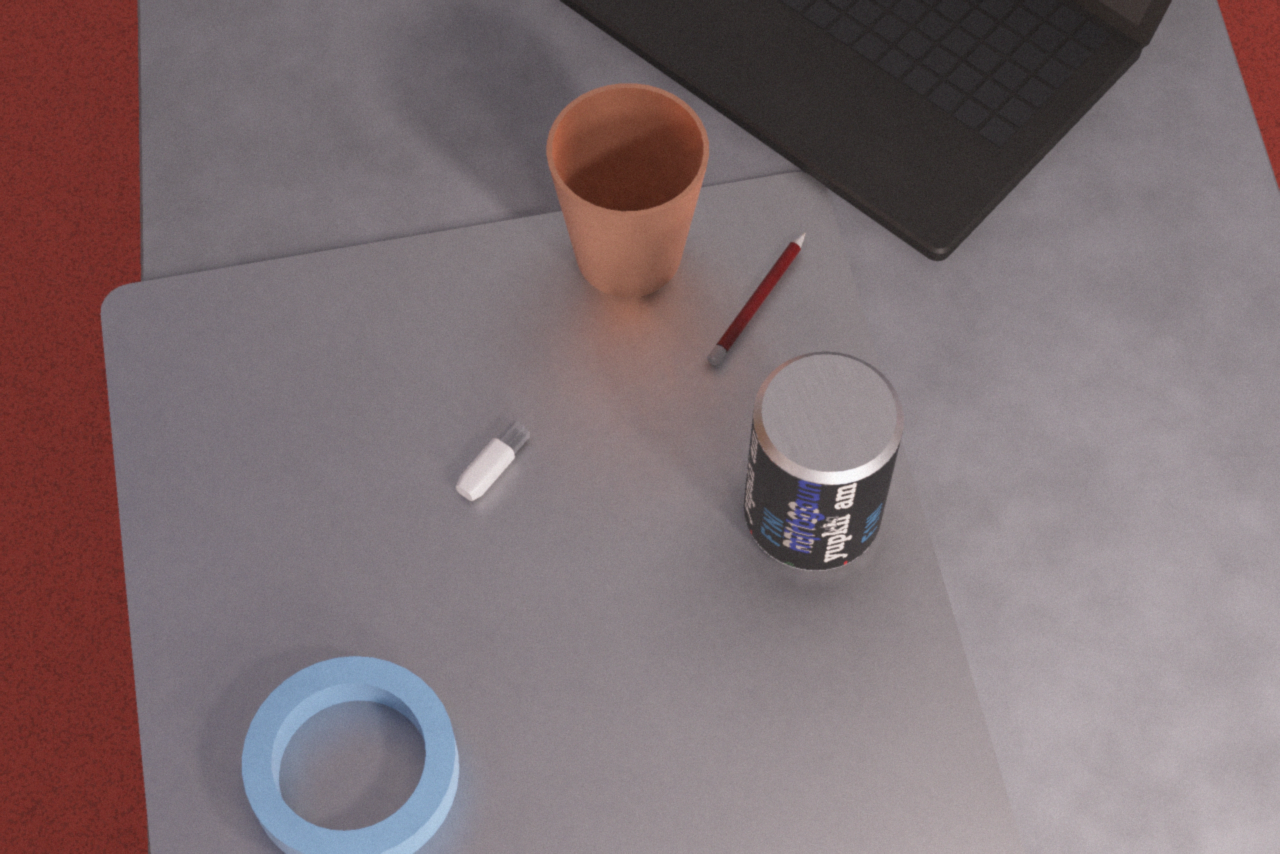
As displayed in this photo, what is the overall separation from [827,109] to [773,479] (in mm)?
299

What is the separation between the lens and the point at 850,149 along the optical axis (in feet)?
3.962

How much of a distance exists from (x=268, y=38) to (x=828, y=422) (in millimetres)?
471

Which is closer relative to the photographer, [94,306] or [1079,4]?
[1079,4]

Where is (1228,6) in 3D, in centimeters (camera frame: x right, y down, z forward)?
(64.8, -46.3, 227.3)

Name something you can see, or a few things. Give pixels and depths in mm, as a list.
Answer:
- can (821,459): 997 mm

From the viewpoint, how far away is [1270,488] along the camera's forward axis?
3.662ft

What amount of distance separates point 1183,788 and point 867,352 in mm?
291

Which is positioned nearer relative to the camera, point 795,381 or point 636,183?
point 795,381

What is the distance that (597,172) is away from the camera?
116.2 cm

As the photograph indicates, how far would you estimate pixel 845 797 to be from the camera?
1.031m

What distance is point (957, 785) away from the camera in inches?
40.72

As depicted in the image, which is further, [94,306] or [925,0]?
[94,306]

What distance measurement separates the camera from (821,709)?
1053 mm

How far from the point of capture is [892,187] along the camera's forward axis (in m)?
1.195

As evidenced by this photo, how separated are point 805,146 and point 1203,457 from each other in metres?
0.290

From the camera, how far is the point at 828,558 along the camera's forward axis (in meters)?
1.072

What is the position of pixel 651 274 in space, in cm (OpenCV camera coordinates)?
(0.6, -8.5, 114.8)
